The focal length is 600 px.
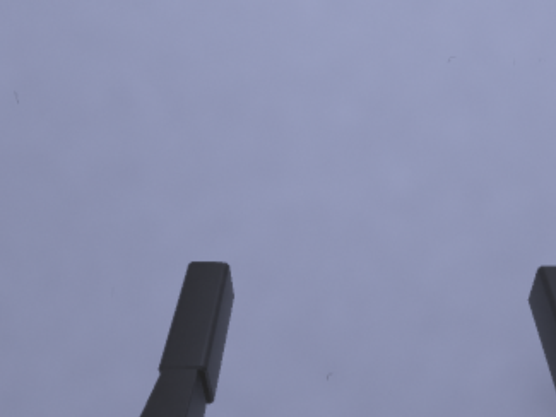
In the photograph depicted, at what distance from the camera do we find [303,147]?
0.25m

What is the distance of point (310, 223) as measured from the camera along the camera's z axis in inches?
9.67

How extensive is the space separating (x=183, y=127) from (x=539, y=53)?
6.59 inches

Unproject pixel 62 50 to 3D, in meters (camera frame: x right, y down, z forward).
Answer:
(-0.085, -0.064, 0.245)

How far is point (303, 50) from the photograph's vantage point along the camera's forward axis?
255 millimetres

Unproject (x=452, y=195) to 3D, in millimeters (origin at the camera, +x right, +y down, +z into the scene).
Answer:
(76, -6, 253)

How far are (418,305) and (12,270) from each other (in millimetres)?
157

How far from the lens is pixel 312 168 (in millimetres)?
249

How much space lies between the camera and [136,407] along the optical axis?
0.757 ft

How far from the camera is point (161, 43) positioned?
249 millimetres

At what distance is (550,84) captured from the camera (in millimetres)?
265

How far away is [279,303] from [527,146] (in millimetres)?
132

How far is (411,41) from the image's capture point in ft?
0.85

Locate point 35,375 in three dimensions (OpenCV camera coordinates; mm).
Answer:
(-87, 60, 229)

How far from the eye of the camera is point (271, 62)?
25.3cm
